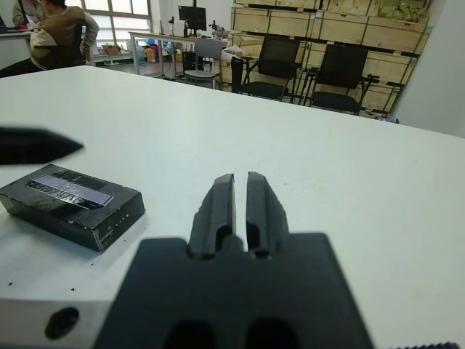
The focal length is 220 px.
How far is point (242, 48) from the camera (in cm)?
280.8
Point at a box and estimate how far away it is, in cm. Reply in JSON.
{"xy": [88, 210], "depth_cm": 17.7}
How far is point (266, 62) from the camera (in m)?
2.54
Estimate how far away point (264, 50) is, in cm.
251.9
